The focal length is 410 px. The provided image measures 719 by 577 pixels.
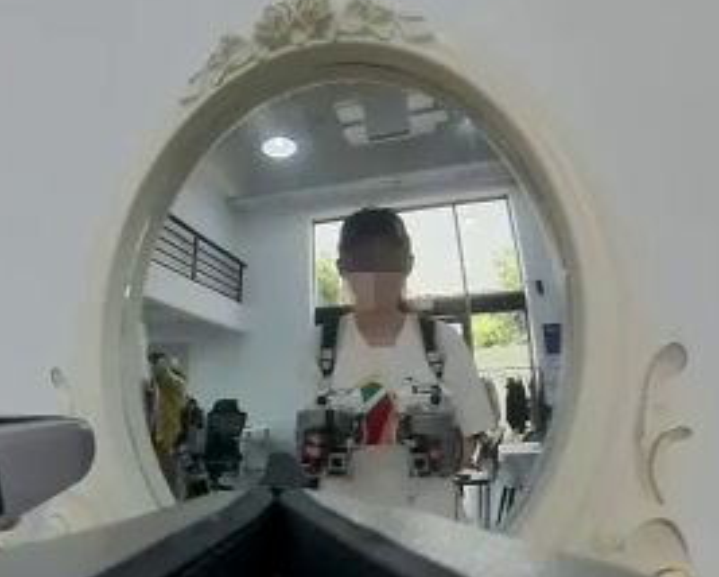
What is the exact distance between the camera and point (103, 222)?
415mm

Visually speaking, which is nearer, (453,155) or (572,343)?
(572,343)

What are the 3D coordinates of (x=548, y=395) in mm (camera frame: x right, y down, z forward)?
(155, 85, 322)

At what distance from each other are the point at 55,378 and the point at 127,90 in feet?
1.377

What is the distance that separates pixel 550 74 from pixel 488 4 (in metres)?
0.123

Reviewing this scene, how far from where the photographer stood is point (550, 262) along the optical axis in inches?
13.59

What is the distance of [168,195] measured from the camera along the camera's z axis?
0.446 metres

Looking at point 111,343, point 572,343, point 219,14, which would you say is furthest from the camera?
point 219,14

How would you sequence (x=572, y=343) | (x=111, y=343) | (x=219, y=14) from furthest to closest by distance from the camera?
(x=219, y=14) → (x=111, y=343) → (x=572, y=343)

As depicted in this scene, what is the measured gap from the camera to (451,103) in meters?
0.413

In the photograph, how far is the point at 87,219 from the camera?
1.430 ft

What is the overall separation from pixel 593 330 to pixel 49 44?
1047 mm

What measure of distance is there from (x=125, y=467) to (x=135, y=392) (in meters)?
0.082

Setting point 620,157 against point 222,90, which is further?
point 222,90

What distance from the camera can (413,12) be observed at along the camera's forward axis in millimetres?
409

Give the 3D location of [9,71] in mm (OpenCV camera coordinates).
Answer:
(-791, -525, 662)

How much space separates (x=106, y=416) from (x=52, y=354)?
0.412 ft

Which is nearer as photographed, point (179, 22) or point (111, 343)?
point (111, 343)

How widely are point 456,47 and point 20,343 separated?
628 millimetres

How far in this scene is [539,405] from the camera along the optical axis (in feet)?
1.030

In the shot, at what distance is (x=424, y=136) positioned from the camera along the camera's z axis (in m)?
0.413

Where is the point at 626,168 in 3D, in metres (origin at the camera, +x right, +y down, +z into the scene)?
(0.234, -0.102, 0.328)

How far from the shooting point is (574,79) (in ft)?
1.185
